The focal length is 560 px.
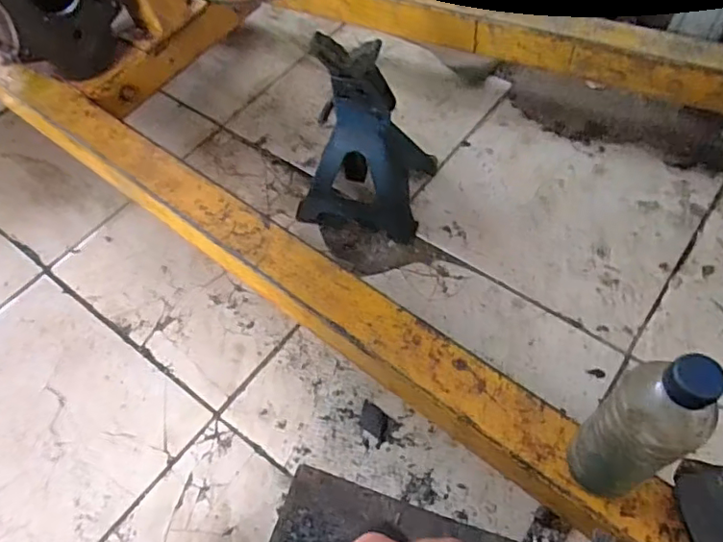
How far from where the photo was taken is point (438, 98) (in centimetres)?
100.9

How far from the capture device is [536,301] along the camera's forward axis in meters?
0.823

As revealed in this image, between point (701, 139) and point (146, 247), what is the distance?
3.040 feet

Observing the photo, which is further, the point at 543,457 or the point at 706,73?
the point at 706,73

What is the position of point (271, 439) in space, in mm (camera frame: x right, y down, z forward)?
(-118, 221, 735)

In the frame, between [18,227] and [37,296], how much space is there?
0.487ft

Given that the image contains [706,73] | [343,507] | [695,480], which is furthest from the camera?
[706,73]

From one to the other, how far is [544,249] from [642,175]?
22.2cm

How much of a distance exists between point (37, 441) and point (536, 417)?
642mm

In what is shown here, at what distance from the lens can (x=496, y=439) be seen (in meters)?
0.561

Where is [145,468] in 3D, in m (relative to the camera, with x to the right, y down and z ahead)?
(-0.277, 0.253, 0.721)

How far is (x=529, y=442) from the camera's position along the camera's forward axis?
55.6 cm

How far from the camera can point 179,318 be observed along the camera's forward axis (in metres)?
0.839

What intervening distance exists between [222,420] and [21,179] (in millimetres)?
586

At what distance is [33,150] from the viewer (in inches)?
39.65

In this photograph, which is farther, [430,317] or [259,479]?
[430,317]

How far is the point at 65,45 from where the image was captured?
31.12 inches

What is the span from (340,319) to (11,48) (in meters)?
0.563

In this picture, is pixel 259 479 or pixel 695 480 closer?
pixel 695 480

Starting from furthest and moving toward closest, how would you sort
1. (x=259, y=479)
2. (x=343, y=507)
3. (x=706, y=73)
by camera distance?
1. (x=706, y=73)
2. (x=259, y=479)
3. (x=343, y=507)

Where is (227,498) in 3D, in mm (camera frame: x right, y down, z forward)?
(-167, 282, 698)

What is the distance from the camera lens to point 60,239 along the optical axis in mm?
919

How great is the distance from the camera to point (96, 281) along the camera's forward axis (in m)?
0.881
